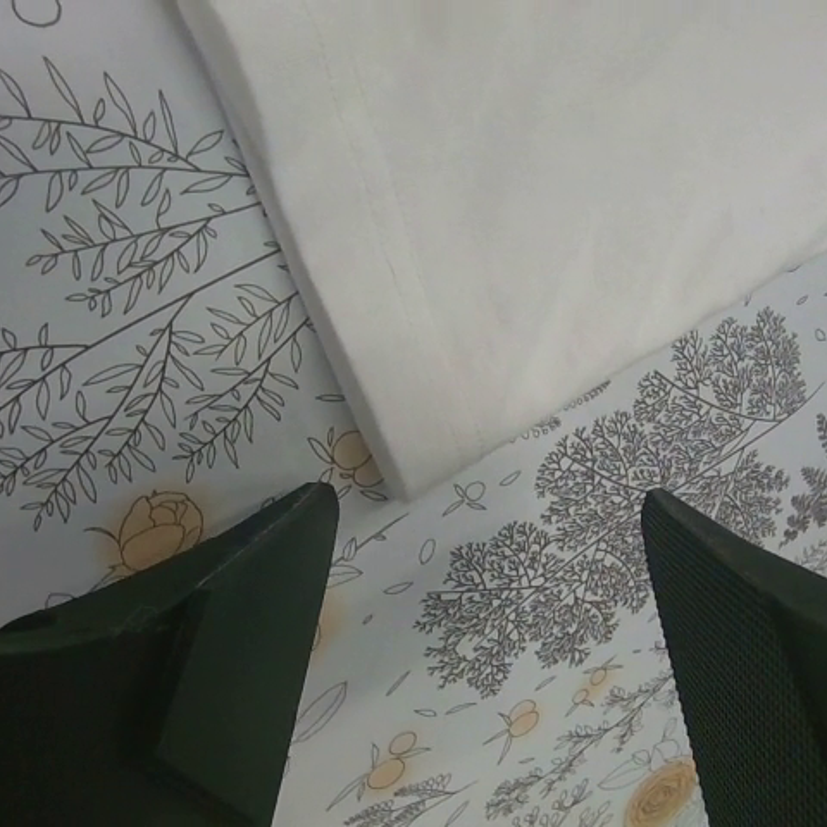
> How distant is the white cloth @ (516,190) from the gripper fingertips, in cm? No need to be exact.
About 7 cm
